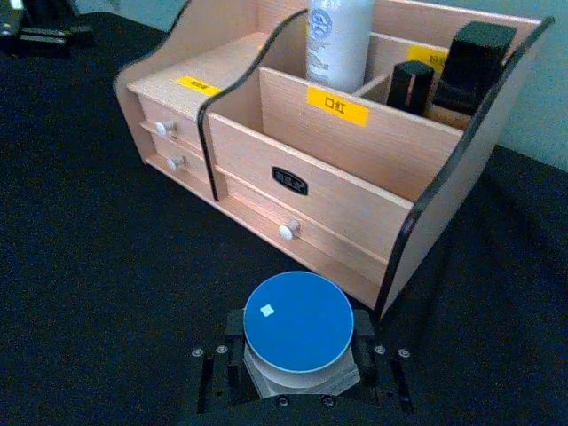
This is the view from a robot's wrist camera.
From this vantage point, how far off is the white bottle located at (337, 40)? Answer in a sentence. Seen from the camera, the white bottle located at (337, 40) lies at a depth of 0.233 meters.
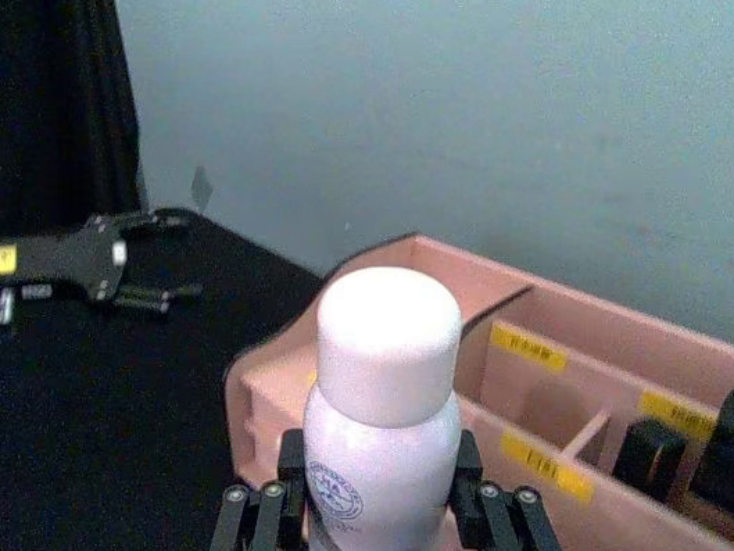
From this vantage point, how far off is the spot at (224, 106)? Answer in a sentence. Seen from the camera, the spot at (224, 106) lies at a depth of 0.749 meters.
